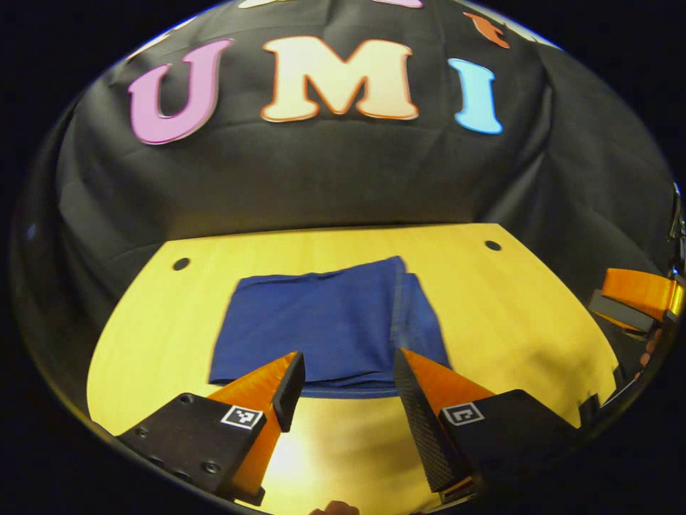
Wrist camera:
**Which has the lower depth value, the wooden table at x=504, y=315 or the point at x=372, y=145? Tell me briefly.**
The wooden table at x=504, y=315.

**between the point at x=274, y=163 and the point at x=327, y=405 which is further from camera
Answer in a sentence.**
The point at x=274, y=163 is further away.

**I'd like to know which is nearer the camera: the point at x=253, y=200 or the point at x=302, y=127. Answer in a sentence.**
The nearer one is the point at x=302, y=127.

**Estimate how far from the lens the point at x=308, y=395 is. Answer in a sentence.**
The camera is 245 mm from the point at x=308, y=395.

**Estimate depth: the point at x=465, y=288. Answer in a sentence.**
The camera is 406 mm from the point at x=465, y=288.

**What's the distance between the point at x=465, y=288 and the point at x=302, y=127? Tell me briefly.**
About 490 mm apart.

